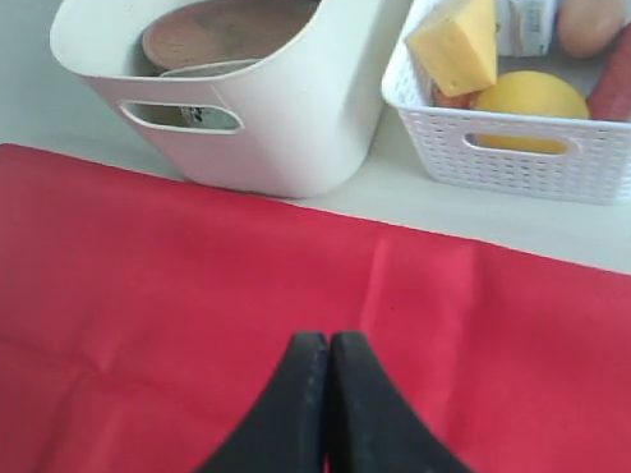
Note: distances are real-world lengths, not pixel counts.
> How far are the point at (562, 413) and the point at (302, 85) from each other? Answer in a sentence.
The real-world distance between the point at (562, 413) and the point at (302, 85) is approximately 0.214 metres.
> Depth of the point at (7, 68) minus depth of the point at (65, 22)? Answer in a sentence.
The camera's distance to the point at (7, 68) is greater than its distance to the point at (65, 22) by 0.261 metres.
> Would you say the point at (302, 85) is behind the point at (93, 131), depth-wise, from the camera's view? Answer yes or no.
No.
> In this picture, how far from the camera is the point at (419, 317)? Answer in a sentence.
From the lens, the point at (419, 317) is about 0.366 metres away.
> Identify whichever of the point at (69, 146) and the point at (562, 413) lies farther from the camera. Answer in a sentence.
Ranking the point at (69, 146) and the point at (562, 413) by depth, the farther comes out as the point at (69, 146).
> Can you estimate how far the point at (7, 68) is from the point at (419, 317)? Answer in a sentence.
The 3D distance between the point at (419, 317) and the point at (7, 68) comes to 0.512 metres.
